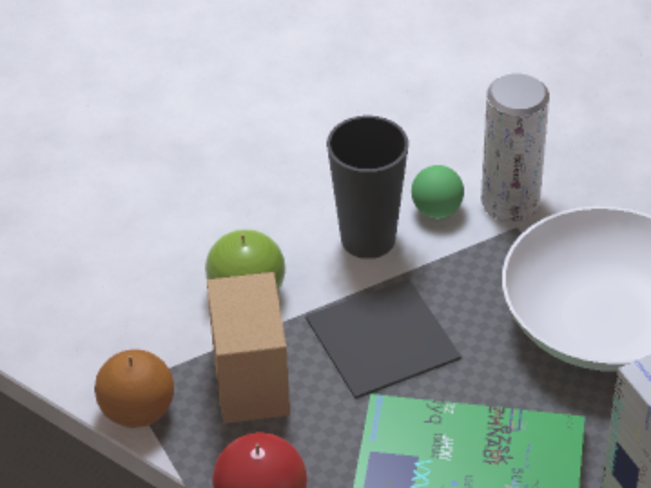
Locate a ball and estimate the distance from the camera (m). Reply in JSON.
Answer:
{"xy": [437, 191], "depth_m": 1.637}

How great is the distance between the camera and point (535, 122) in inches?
62.21

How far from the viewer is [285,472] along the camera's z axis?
1.409 m

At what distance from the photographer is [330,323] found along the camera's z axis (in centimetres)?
158.2

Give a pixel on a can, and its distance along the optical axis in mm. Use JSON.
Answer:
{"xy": [514, 147], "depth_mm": 1596}

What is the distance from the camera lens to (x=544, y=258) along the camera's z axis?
5.271ft

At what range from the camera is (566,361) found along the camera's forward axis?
4.970 feet

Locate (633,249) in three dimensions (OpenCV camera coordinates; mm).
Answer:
(265, 5, 1613)

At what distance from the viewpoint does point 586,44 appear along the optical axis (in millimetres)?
1831

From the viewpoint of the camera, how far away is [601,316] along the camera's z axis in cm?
158.1

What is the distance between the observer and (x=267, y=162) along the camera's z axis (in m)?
1.724

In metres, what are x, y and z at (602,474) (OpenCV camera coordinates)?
(0.208, 0.173, 1.408)

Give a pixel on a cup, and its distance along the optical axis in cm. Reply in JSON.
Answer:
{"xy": [367, 189], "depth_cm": 156.6}
